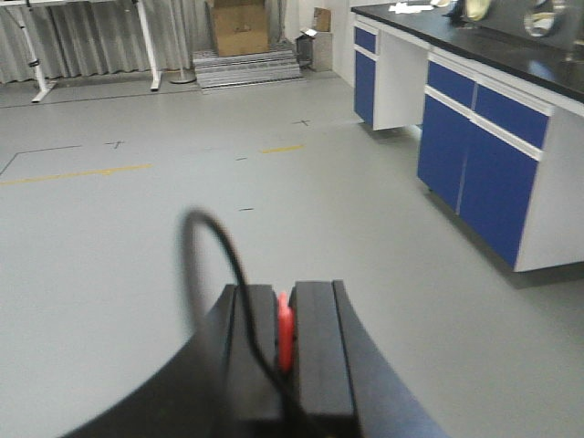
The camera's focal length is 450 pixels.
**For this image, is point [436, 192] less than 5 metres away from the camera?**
Yes.

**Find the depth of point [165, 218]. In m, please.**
2.119

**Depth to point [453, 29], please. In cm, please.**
193.4

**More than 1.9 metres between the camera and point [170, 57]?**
Yes.

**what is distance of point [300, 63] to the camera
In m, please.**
4.428

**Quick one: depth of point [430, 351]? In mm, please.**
1372

